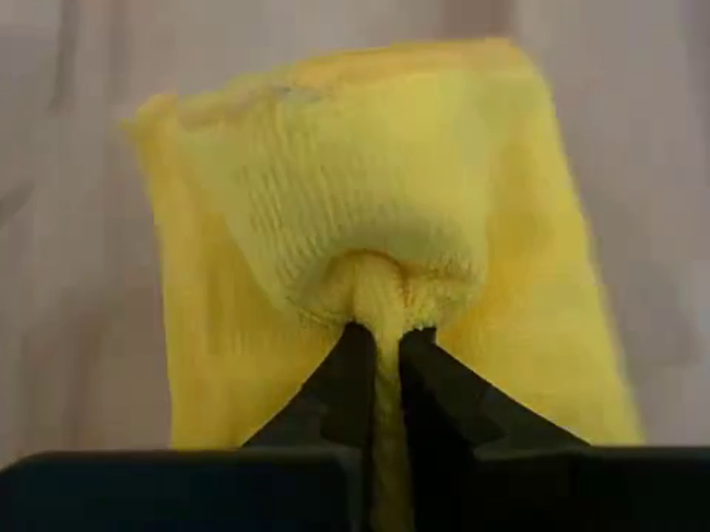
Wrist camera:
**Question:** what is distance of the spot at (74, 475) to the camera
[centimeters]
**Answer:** 3.4 cm

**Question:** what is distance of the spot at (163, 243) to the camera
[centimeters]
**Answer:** 10.8 cm

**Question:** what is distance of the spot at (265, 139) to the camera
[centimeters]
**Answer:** 9.6 cm

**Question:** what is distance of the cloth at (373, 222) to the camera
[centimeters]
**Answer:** 9.6 cm

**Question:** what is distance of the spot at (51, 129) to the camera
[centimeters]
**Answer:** 12.4 cm

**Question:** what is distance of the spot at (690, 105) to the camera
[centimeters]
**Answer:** 16.9 cm

